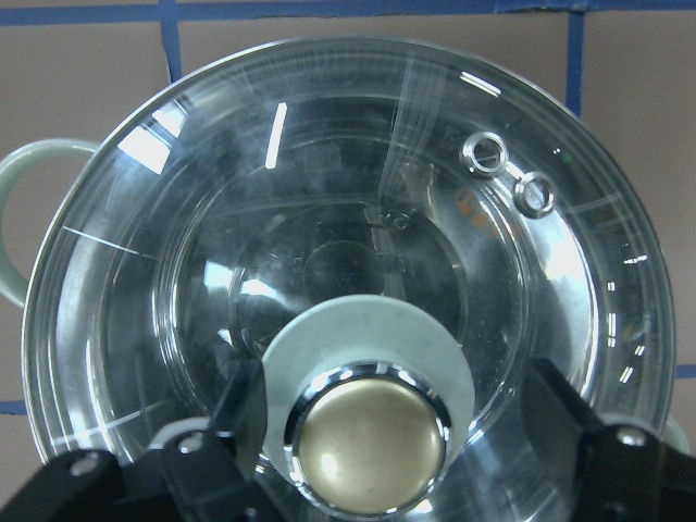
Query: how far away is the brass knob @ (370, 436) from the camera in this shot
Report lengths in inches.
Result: Somewhere near 5.1 in.
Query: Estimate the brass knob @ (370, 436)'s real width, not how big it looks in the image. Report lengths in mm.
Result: Maybe 37 mm.
